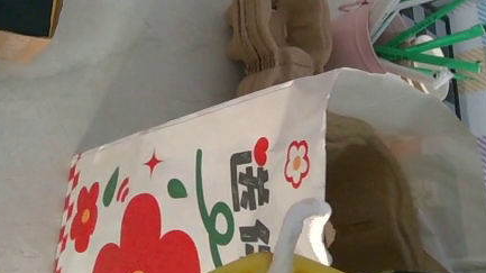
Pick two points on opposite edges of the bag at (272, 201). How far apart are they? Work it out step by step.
Actual size ≈ 28.3 cm
Edges: (56, 261), (476, 145)
Apparent size = √((476 − 56)² + (261 − 145)²) = 436 px
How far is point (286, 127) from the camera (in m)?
0.155
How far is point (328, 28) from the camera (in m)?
0.480
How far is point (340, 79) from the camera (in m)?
0.166
